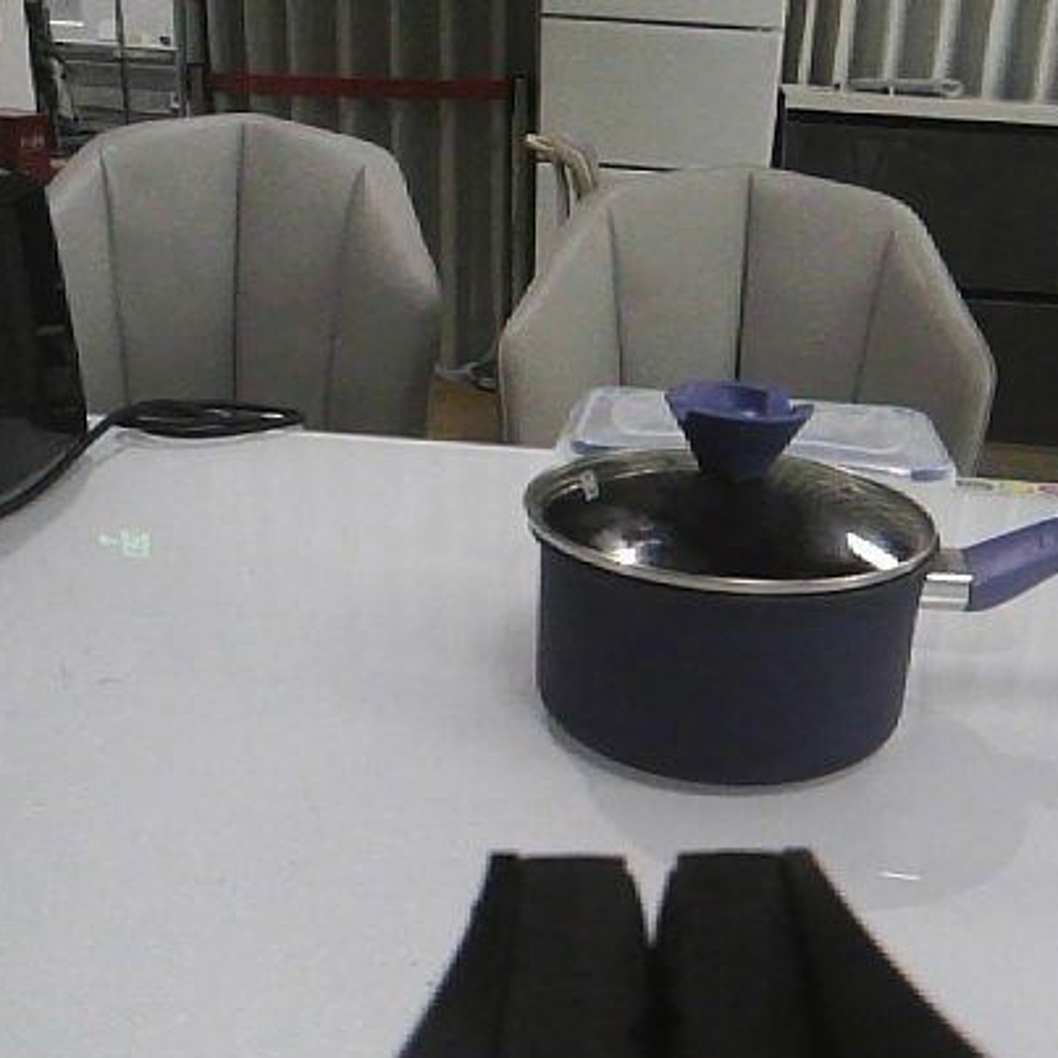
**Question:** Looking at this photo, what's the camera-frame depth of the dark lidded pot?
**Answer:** 47.3 cm.

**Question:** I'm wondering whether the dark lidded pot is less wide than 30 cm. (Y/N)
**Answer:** Y.

